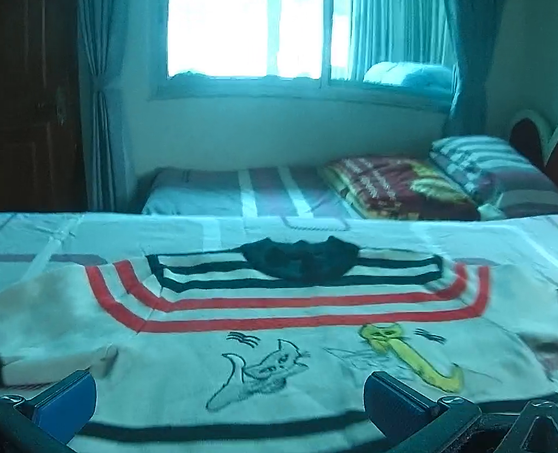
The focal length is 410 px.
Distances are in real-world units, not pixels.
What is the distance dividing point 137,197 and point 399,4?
1.897 metres

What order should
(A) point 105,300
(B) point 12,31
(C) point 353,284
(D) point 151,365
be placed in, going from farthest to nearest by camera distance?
(B) point 12,31 > (C) point 353,284 > (A) point 105,300 > (D) point 151,365

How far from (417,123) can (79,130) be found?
1780 mm

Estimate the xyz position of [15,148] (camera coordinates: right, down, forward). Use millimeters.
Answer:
(-1348, -450, 1779)

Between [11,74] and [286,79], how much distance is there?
140.6cm

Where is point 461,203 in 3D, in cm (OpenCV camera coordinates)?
(71.9, -10.7, 149.8)

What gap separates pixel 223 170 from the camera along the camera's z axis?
200.8cm

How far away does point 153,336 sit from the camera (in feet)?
1.192

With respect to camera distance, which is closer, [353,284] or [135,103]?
[353,284]

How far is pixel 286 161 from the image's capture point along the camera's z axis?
208.3cm

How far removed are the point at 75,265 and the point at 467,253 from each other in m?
0.553

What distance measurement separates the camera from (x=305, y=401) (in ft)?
0.996

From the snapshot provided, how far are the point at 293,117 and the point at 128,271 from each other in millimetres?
1694

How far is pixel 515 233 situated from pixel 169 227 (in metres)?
0.621

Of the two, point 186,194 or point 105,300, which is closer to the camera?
point 105,300

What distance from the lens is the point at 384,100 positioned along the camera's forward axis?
207.6cm

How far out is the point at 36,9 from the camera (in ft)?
5.130

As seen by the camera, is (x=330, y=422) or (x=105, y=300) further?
(x=105, y=300)

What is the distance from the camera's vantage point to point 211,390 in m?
0.308

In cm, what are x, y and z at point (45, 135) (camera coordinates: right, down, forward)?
(-116.3, -49.5, 179.6)

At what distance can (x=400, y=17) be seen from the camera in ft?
7.088

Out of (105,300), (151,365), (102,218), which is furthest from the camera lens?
(102,218)

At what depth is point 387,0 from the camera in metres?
2.152
